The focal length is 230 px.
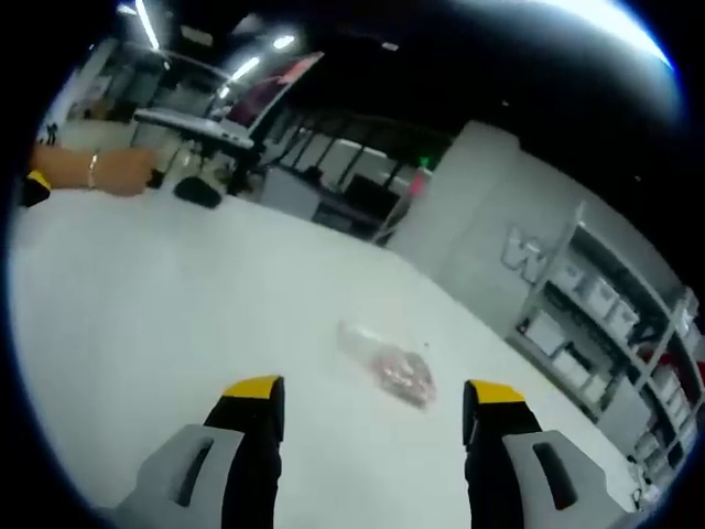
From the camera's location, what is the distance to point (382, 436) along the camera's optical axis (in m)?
0.157

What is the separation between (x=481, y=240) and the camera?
2430 mm

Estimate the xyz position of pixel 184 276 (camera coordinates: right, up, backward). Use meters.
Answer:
(-0.183, -0.002, -0.180)

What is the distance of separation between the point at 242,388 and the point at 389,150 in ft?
12.489

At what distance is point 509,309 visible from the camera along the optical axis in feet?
3.524

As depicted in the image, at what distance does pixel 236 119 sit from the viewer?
0.407 meters

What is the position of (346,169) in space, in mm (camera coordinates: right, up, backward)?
(-376, 1841, -3808)

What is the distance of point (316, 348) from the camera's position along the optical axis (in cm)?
21.8

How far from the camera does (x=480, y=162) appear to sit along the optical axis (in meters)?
2.296

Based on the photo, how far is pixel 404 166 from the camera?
127.32 inches

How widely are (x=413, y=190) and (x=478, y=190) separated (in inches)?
30.07

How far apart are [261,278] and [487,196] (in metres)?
2.615

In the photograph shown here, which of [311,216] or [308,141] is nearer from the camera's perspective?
[311,216]

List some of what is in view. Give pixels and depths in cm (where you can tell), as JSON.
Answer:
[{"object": "bag", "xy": [387, 367], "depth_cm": 23.7}, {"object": "bracelet", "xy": [91, 169]}, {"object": "counter", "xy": [165, 310]}]

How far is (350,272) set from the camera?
1.568ft

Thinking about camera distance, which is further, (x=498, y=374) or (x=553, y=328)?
(x=553, y=328)

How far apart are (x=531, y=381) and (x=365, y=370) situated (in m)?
0.591

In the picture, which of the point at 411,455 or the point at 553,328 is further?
the point at 553,328
